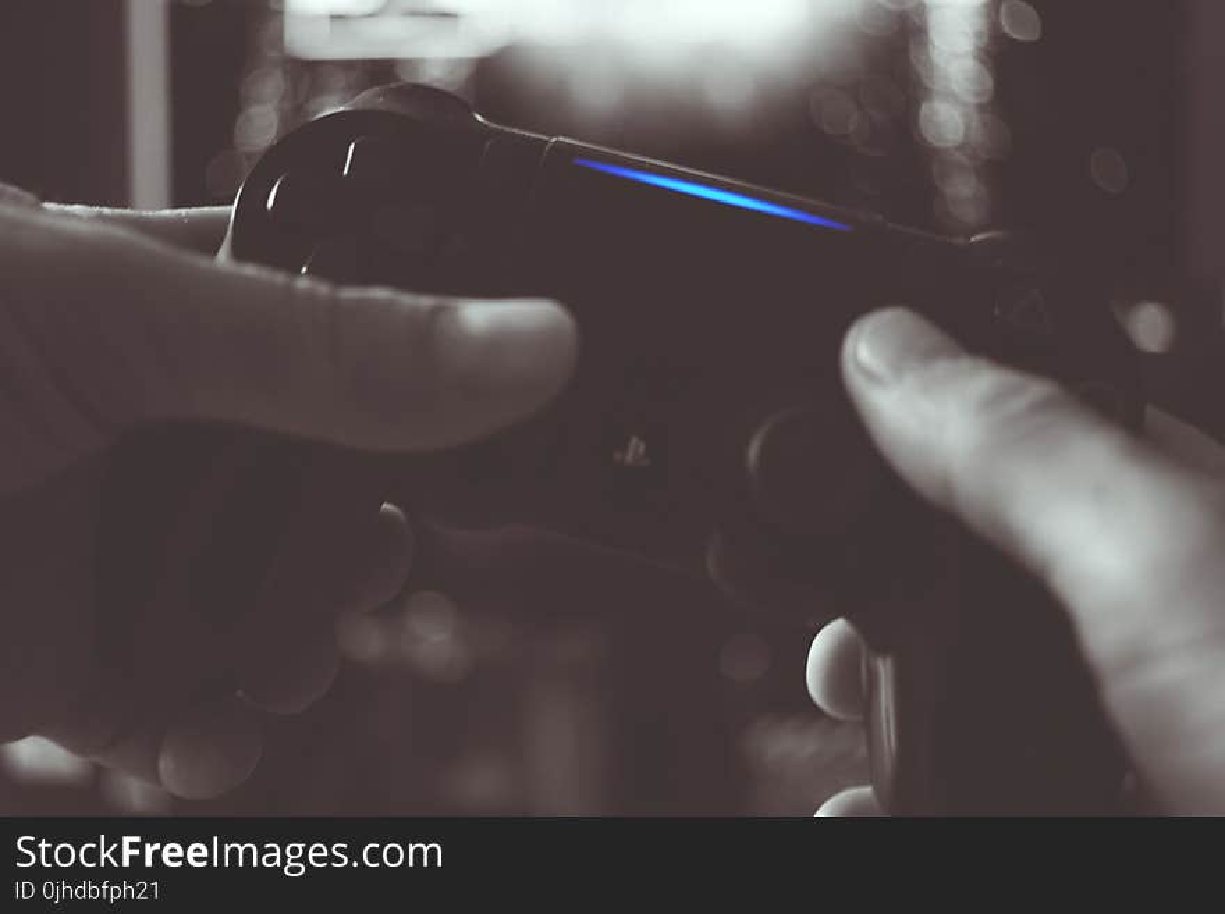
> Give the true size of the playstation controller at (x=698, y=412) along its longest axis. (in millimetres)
154
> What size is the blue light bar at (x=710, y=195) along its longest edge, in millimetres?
41
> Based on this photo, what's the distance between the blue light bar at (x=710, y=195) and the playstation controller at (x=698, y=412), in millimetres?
32
